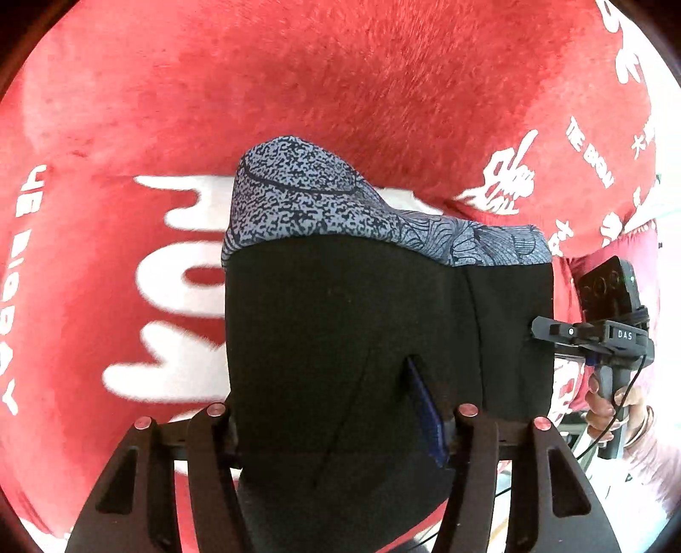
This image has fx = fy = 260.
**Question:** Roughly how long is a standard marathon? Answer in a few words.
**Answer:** About 42.2 kilometres

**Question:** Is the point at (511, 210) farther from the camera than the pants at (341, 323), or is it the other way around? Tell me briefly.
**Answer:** The point at (511, 210) is further away.

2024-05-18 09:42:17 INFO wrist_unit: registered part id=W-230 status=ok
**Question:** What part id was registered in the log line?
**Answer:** The registered part id is W-230.

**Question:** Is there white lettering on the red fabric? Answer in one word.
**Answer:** Yes

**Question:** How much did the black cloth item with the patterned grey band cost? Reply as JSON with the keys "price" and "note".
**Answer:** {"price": null, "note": "The photo can't show what it cost."}

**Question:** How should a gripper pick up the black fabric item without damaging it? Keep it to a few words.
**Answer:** Pinch an edge gently, lift slowly.

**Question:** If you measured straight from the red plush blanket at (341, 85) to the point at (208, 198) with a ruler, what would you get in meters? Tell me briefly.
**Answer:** Looks like 0.150 m.

